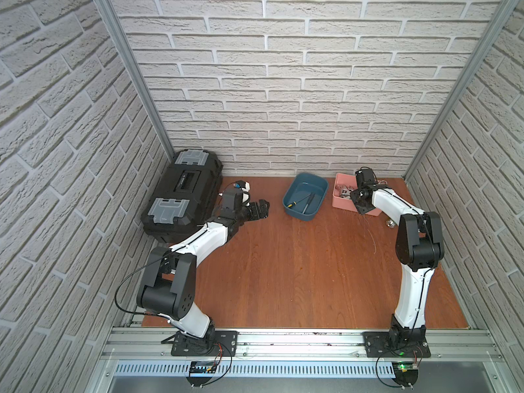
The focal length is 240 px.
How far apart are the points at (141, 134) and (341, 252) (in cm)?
91.6
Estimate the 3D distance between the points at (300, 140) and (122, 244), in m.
0.82
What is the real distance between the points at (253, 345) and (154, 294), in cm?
44.6
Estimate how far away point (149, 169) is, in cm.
98.3
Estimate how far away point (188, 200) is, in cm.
89.7
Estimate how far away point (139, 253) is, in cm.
91.8
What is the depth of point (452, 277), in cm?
95.1
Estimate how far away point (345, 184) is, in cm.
116.0
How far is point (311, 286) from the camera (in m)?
0.88
